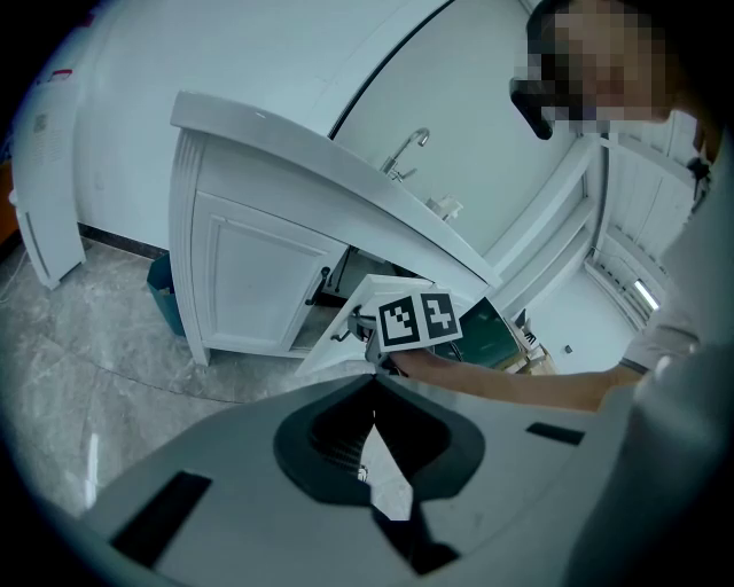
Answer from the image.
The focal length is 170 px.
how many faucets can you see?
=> just one
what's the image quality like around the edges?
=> the view is warped like a fisheye lens and goes dark at the corners.
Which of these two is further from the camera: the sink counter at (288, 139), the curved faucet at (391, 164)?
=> Probably the curved faucet.
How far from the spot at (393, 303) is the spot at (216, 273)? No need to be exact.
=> approx 361mm
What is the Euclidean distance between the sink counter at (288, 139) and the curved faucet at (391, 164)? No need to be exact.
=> My estimate is 562mm.
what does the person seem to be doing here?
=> opening or closing a cabinet door
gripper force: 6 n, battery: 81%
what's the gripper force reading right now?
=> 6 n
